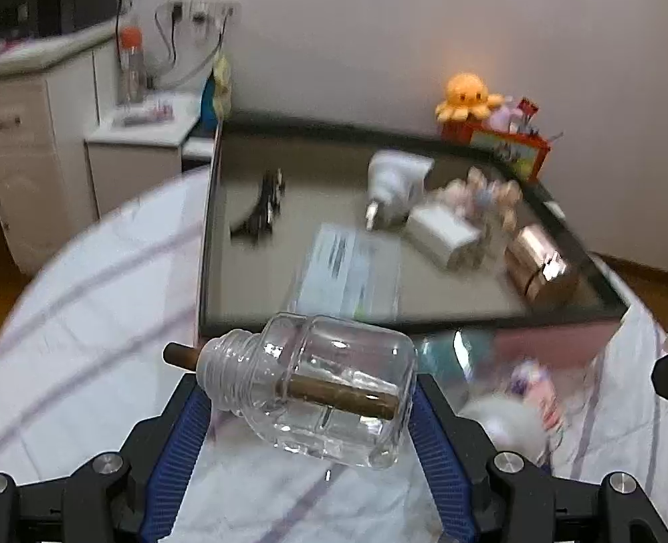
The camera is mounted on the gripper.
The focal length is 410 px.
Which is nearest the camera out of the desk near (0, 102) and the striped round table near (79, 317)? -> the striped round table
Need depth of the open box near (568, 317) from the camera. Report lengths in mm. -> about 221 millimeters
How much distance separates the camera from the surface at (151, 134)? Report lengths in mm. -> about 1018 millimeters
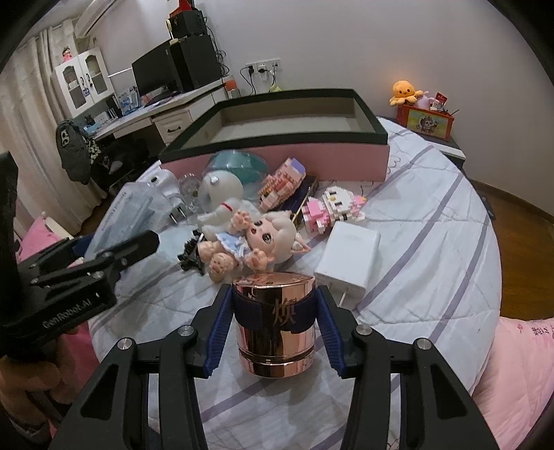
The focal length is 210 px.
Which is nearest the camera out of the pink box near (294, 117) and the rose-gold jar near (275, 325)? -> the rose-gold jar
Need depth of the doll near (256, 242) from the camera. Report lengths in mm. -> about 154 millimeters
How much distance separates the camera from the surface at (273, 288)? Report lengths in mm. -> about 94 millimeters
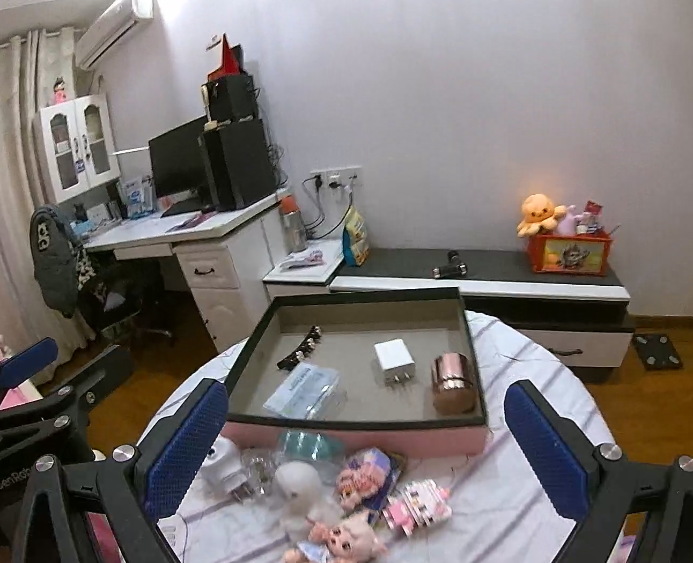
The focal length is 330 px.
Which is nearest the camera out of the tray near (360, 429) and the surface at (244, 54)? -> the tray near (360, 429)
Need depth of the surface at (441, 358) from the camera. Report lengths in mm. -> about 351 millimeters
How much distance separates the camera from the surface at (547, 546)? Report lengths in mm. -> about 166 millimeters
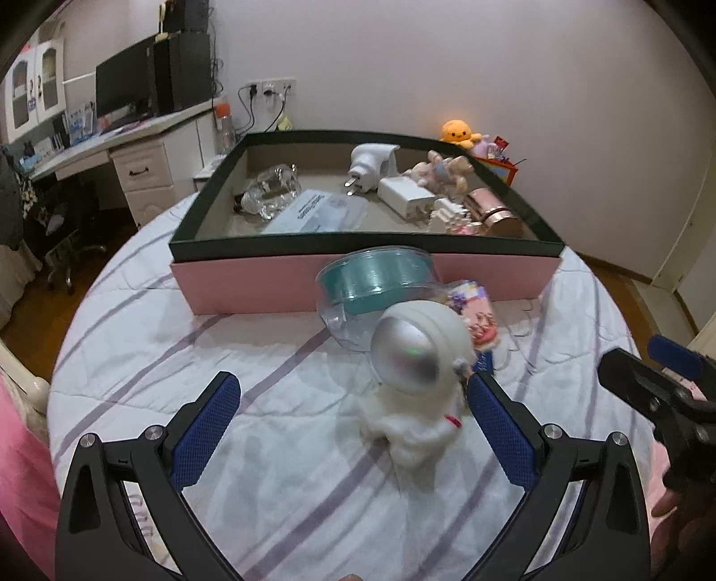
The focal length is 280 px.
Which is nearest the camera out of the surface at (458, 235) and the silver visor near (412, 371)? -> the silver visor near (412, 371)
Need depth of the surface at (496, 441) from the camera. Report lengths in mm. -> about 76 millimeters
How much distance separates the camera from the surface at (202, 276)? Report lengths in mm. -> about 147 millimeters
